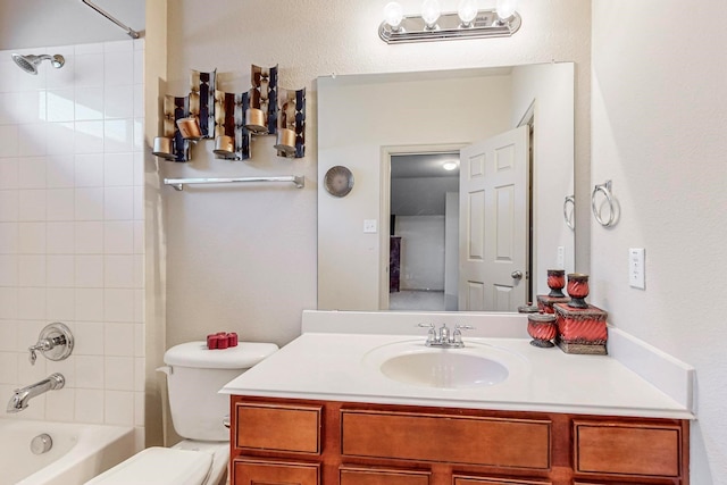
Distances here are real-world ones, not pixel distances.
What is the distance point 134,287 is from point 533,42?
6.27 feet

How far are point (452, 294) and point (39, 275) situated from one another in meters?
1.79

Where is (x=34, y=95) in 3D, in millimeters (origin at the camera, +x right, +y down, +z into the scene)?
(-1450, -646, 1710)

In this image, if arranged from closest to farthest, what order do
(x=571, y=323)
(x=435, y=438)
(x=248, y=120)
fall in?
(x=435, y=438) → (x=571, y=323) → (x=248, y=120)

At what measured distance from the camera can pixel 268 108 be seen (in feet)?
5.43

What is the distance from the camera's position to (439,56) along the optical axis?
1.58 metres

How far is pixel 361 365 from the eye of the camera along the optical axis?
1.23 metres

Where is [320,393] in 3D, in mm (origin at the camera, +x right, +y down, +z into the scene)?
(-112, 399, 1023)

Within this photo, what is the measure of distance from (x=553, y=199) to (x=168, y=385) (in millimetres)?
1696

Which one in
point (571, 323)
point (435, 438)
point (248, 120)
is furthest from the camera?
point (248, 120)

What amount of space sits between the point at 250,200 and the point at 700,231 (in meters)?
1.51

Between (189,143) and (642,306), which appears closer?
(642,306)

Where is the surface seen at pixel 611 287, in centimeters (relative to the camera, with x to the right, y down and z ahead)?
(83, 15, 130)

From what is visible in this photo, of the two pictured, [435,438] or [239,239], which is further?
[239,239]

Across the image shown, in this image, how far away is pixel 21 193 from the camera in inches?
67.6

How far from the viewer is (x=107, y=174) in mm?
1661

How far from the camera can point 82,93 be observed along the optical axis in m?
1.68

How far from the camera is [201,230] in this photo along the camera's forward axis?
68.2 inches

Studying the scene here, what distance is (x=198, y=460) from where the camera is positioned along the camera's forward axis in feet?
4.40

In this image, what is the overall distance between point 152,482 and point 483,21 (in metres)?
2.01

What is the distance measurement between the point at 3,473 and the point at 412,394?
176cm

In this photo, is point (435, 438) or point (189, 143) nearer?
point (435, 438)

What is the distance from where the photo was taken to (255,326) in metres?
1.71
